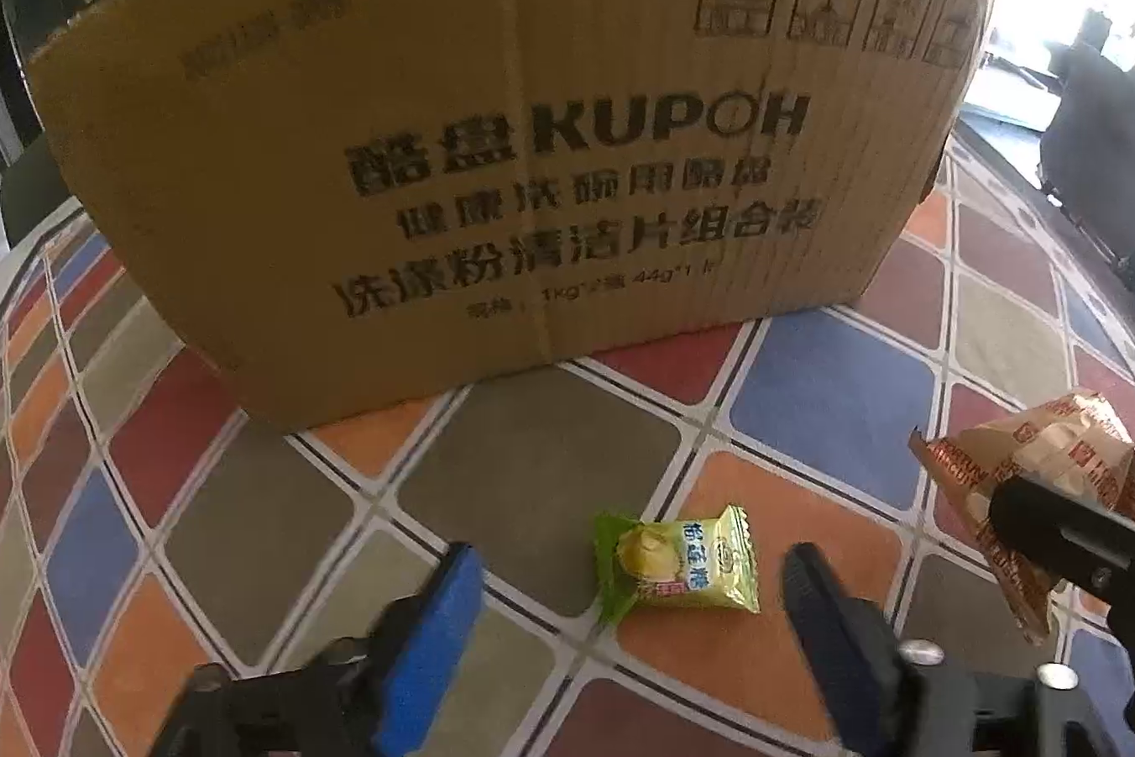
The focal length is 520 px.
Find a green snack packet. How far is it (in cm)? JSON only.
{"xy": [681, 563], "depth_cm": 12.1}
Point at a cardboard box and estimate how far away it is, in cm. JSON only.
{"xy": [420, 127], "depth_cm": 8.1}
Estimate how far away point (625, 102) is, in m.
0.091
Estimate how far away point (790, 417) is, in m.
0.162
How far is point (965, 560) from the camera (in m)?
0.136
